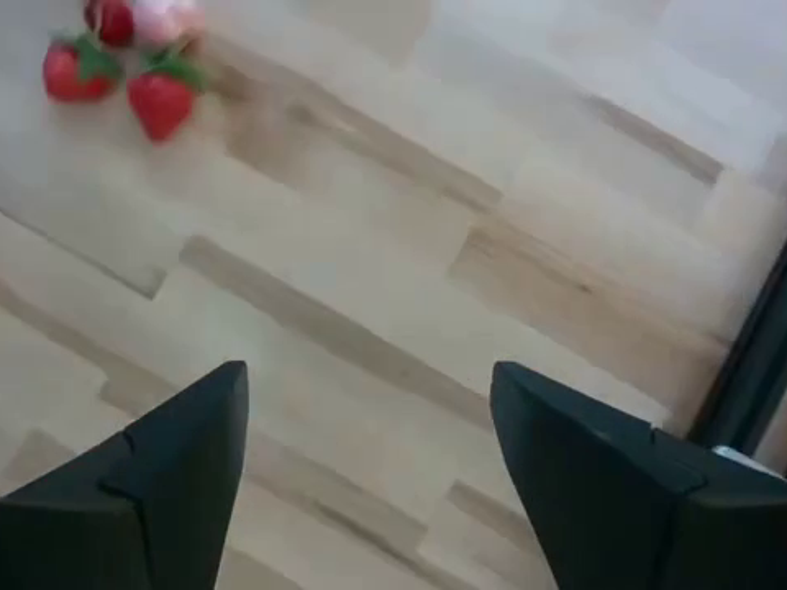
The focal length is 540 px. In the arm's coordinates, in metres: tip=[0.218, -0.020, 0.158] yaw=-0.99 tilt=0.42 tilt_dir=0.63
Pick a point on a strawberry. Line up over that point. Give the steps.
Strawberry: at (79, 68)
Going straight down, the gripper lands at: (361, 349)
Error right in the picture ≈ -0.140 m
Error up in the picture ≈ 0.141 m
Picture right, in the arm's axes = (cos(yaw), sin(yaw)) = (cos(-0.99), sin(-0.99)) = (0.549, -0.836)
Picture up, in the arm's axes = (-sin(yaw), cos(yaw)) = (0.836, 0.549)
Move = error right · picture right + error up · picture up = -0.140 · (0.549, -0.836) + 0.141 · (0.836, 0.549) = (0.041, 0.194) m
Target = tip + move = (0.218, -0.020) + (0.041, 0.194) = (0.259, 0.174) m
Length of the move = √(0.041² + 0.194²) = 0.198 m
Lined up before the move (within 0.02 m)? 0.198 ≥ 0.02, so no
